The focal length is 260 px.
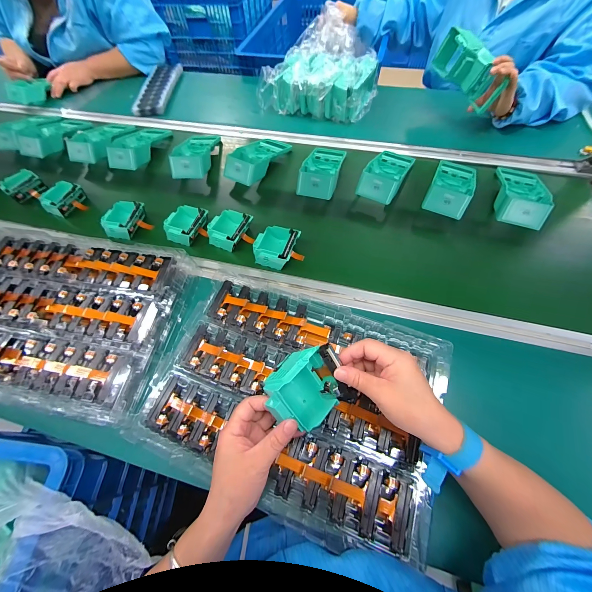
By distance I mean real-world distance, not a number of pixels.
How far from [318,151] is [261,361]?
538mm

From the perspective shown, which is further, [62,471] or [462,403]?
[462,403]

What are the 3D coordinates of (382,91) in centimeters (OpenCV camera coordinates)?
(27.7, -65.5, 83.0)

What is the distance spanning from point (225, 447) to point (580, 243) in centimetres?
78.1

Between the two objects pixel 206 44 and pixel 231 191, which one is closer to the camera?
pixel 231 191

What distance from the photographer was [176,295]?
42.8 centimetres

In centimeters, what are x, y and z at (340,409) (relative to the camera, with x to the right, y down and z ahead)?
(5.8, 14.8, 33.8)

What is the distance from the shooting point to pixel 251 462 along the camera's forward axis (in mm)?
259

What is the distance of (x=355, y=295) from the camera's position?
463mm

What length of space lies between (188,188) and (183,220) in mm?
147

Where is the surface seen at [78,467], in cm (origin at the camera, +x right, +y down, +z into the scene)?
(-28.5, 22.5, 34.0)

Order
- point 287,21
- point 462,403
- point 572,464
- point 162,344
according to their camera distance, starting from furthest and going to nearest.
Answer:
point 287,21, point 462,403, point 572,464, point 162,344

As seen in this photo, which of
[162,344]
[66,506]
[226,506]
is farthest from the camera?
[162,344]

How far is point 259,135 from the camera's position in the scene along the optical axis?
2.391ft

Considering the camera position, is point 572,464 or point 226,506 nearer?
point 226,506

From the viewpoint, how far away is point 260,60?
879mm

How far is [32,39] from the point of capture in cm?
86.5

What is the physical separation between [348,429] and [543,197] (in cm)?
61.3

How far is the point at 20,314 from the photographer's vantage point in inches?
16.07

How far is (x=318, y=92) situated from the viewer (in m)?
0.68

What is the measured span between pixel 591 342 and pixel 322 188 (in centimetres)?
52.9

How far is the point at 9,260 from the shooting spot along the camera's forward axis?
0.46 m

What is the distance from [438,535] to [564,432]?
39.8 cm
